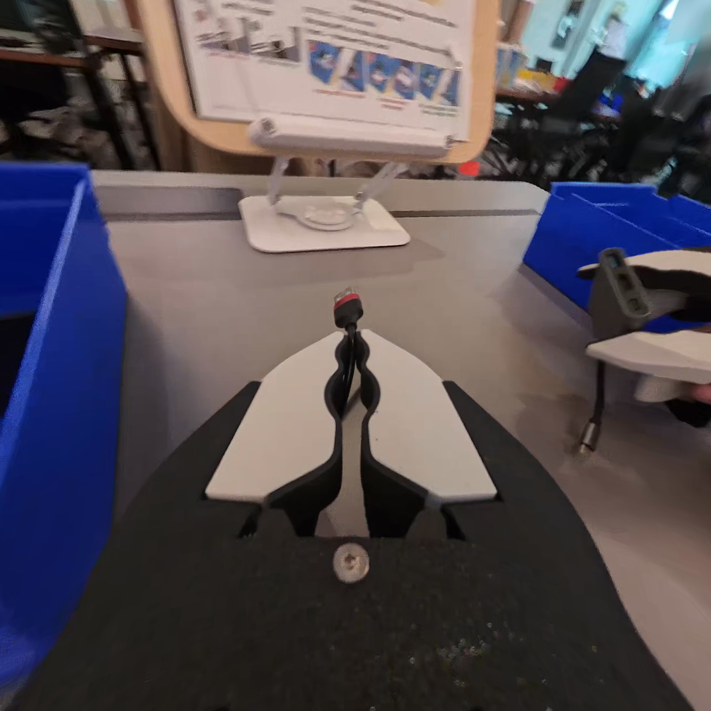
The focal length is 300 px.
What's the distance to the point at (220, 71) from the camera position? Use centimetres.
24.6 centimetres

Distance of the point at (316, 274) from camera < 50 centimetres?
yes

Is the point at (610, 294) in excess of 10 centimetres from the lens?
yes

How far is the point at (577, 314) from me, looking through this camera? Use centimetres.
36.4 centimetres

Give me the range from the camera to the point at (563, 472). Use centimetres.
21.9 centimetres

